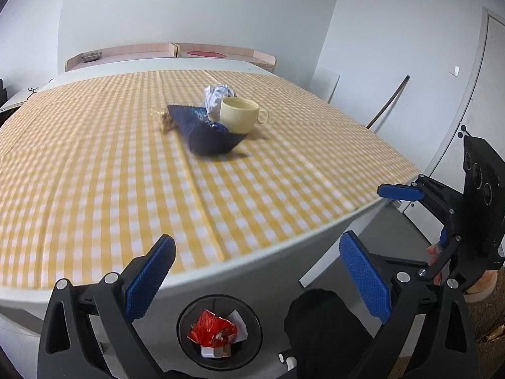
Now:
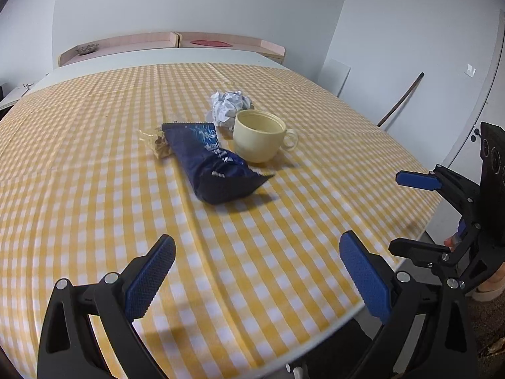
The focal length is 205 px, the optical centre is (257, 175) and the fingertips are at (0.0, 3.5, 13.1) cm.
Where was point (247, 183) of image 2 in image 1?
[226, 140]
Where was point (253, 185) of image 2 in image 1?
[231, 142]
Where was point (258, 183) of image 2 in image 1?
[236, 141]
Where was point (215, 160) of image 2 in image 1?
[205, 126]
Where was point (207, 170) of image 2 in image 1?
[199, 130]
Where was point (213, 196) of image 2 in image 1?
[202, 148]
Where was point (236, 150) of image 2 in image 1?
[222, 123]
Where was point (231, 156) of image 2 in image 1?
[217, 124]
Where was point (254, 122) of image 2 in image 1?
[236, 104]
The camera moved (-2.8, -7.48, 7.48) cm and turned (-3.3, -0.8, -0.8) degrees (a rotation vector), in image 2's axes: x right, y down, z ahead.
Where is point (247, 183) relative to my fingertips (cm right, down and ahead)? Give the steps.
In image 1: (226, 140)
Lens distortion: small
With the camera's turn undone = (226, 140) rotated by (3.3, 0.8, 0.8) degrees = (229, 127)
Shift in y = 127 - 183 = -56 px
Pixels from centre = 127 - 175 = -48 px
Depth = (focal length · move down - pixels from centre · move ahead) / shift = (205 · (-7.48) - (-48) · 7.48) / (-56) = (-1533.4 - (-359.04)) / (-56) = -1174.36 / (-56) = 21.0 cm
Right of the camera = (x - centre x) · depth / focal length = (247 - 257) · 21.0 / 205 = -1.0 cm
Down from the camera = (y - centre y) · depth / focal length = (183 - 175) · 21.0 / 205 = 0.8 cm
From the fingertips = (right, down, depth) - fingertips = (-1.0, 0.8, 21.0) - (0.0, 3.5, 13.1) = (-1.0, -2.7, 7.9) cm
Between the fingers? no
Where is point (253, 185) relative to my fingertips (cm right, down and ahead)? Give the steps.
In image 1: (231, 142)
Lens distortion: small
With the camera's turn undone = (231, 142) rotated by (3.3, 0.8, 0.8) degrees = (234, 129)
Shift in y = 129 - 185 = -56 px
Pixels from centre = 129 - 175 = -46 px
Depth = (focal length · move down - pixels from centre · move ahead) / shift = (205 · (-7.48) - (-46) · 7.48) / (-56) = (-1533.4 - (-344.08)) / (-56) = -1189.32 / (-56) = 21.2 cm
Right of the camera = (x - centre x) · depth / focal length = (253 - 257) · 21.2 / 205 = -0.4 cm
Down from the camera = (y - centre y) · depth / focal length = (185 - 175) · 21.2 / 205 = 1.0 cm
From the fingertips = (right, down, depth) - fingertips = (-0.4, 1.0, 21.2) - (0.0, 3.5, 13.1) = (-0.4, -2.5, 8.1) cm
Between the fingers? no
